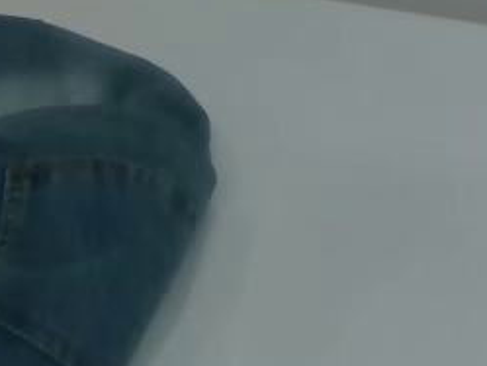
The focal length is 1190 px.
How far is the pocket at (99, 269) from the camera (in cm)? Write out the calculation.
Real size ≈ 8.9 cm
Endpoints: (3, 207), (156, 306)
Size in the image = √((156 − 3)² + (306 − 207)²) = 182 px
Depth = focal length × real size ÷ size in the image = 1190 × 8.9 ÷ 182 = 58.2 cm
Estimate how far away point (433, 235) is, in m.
0.604
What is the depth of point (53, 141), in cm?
58.6
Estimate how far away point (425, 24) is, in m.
0.724
